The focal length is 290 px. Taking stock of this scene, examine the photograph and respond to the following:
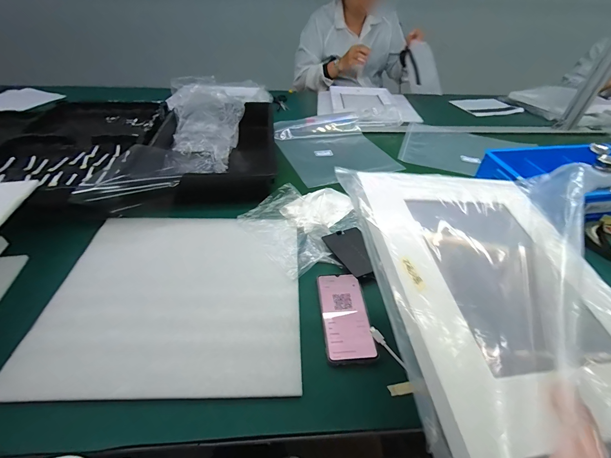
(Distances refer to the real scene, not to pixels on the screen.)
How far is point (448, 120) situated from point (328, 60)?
0.610 m

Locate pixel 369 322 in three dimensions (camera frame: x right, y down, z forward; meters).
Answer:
(0.095, 0.139, 0.431)

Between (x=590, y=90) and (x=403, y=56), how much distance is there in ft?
2.184

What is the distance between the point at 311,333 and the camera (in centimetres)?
42.2

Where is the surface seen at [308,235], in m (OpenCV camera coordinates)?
(0.005, 0.012, 0.560)

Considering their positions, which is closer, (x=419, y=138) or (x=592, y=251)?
(x=592, y=251)

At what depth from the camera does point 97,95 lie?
1163 millimetres

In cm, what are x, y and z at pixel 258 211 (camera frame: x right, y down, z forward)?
(-9.7, -3.6, 60.0)

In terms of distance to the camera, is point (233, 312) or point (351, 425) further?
point (233, 312)

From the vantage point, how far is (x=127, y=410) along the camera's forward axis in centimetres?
34.7

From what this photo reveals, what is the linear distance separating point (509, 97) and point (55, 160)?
161.3 centimetres

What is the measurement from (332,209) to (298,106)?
72.5 centimetres

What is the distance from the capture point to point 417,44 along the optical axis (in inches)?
46.19

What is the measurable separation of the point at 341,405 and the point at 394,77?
1535 mm

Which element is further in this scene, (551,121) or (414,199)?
(551,121)

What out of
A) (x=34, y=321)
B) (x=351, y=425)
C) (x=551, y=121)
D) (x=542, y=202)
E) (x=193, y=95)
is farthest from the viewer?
(x=551, y=121)

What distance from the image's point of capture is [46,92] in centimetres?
117.4

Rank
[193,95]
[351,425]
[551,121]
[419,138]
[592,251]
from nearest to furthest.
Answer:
1. [351,425]
2. [592,251]
3. [193,95]
4. [419,138]
5. [551,121]

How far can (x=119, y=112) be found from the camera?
35.03 inches

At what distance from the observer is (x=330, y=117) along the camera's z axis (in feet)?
3.213

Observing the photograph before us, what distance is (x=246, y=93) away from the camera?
1.149 meters

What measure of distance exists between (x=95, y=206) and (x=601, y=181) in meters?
1.010

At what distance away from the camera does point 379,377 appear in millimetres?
387
